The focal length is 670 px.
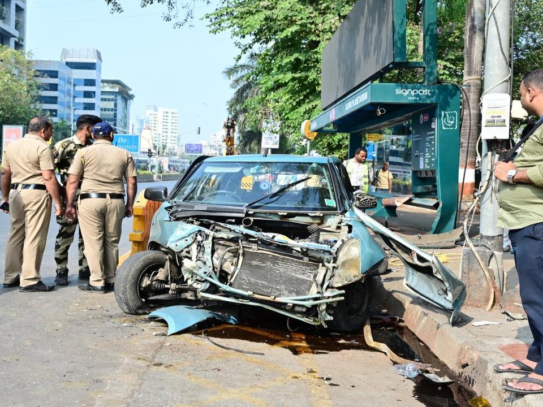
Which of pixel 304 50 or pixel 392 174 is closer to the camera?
pixel 392 174

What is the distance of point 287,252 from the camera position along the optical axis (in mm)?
5438

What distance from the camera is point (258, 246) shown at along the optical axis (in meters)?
5.56

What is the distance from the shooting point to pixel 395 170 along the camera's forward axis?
14620 millimetres

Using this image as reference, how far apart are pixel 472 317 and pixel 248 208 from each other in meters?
2.19

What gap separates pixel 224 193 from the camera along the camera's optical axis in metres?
6.50

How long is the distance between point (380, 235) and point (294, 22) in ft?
45.3

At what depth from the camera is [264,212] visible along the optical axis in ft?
19.7

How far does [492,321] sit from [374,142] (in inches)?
431

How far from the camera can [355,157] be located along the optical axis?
13.5m

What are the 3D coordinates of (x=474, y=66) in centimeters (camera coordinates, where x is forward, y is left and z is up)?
(1461, -440, 297)

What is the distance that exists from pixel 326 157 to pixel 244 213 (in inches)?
63.7

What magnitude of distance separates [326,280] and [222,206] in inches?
55.0

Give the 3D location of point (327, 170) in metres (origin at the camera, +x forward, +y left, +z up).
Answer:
(6.69, -0.56, 0.32)

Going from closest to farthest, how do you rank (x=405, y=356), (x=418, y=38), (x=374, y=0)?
(x=405, y=356) < (x=374, y=0) < (x=418, y=38)

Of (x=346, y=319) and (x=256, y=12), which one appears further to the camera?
(x=256, y=12)

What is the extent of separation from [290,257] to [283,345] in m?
0.70

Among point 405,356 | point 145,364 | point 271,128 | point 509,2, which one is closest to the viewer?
point 145,364

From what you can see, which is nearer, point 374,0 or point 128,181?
point 128,181

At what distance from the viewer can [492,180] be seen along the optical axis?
21.0 feet

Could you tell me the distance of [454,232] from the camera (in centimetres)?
1139

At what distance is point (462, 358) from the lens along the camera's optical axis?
4936mm

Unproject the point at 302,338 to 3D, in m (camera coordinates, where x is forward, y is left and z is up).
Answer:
(5.57, -0.26, -1.12)
